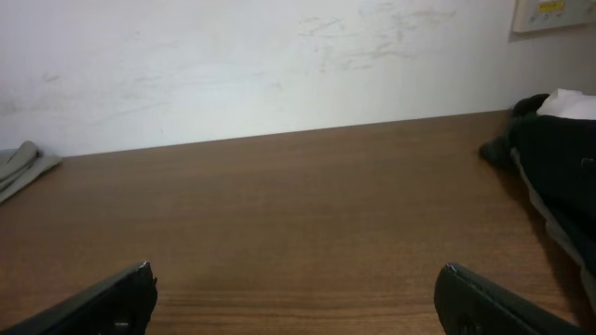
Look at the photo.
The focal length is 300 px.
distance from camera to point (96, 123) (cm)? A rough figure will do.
About 65 centimetres.

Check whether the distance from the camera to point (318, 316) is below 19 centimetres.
No

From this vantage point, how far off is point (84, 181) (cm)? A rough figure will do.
58 centimetres, roughly.

